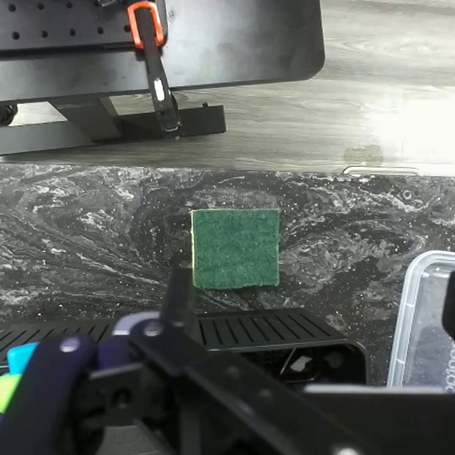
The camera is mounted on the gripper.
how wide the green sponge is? My estimate is 8.2 cm.
